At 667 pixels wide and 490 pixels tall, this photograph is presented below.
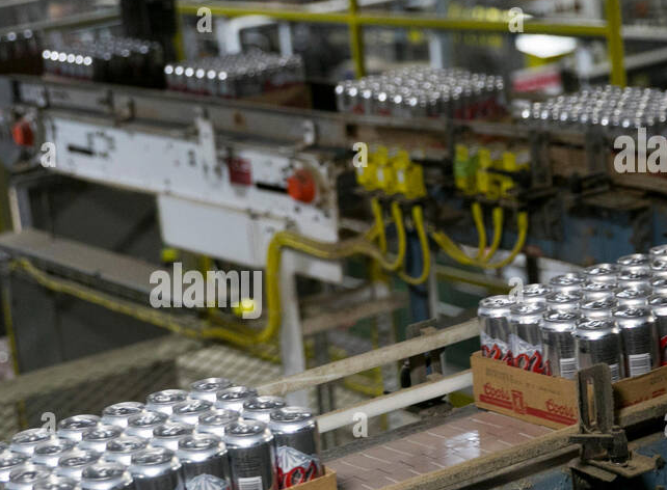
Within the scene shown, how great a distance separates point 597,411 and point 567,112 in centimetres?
296

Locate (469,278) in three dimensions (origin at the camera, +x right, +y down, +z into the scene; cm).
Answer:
(69, 17, 750)

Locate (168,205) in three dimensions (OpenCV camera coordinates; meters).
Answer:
(-0.91, -0.22, 7.97)

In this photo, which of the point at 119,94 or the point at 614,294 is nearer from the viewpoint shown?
the point at 614,294

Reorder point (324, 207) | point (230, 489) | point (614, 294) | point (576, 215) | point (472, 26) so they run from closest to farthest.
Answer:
point (230, 489) < point (614, 294) < point (576, 215) < point (324, 207) < point (472, 26)

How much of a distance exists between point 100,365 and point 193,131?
1369 millimetres

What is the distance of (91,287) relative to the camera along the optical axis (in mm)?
8016

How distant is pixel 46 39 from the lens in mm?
10032

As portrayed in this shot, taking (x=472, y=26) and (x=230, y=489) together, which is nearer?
(x=230, y=489)

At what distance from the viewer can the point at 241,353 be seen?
7.62m

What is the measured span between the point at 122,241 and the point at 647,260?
247 inches

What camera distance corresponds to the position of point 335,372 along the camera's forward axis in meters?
3.55

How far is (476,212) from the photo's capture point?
590cm

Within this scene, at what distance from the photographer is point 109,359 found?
6946 millimetres

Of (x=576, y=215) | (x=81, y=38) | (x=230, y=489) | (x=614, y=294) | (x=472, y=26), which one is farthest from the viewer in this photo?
(x=81, y=38)

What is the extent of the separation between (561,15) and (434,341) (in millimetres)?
12180

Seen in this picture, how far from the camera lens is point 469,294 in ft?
28.7

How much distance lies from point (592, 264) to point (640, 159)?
45 cm

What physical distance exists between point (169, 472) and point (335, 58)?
40.5 feet

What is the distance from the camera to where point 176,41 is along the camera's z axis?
403 inches

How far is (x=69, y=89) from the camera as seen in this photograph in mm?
8599

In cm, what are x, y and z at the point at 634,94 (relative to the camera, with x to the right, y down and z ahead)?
(123, -61, 613)

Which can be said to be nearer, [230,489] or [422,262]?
[230,489]
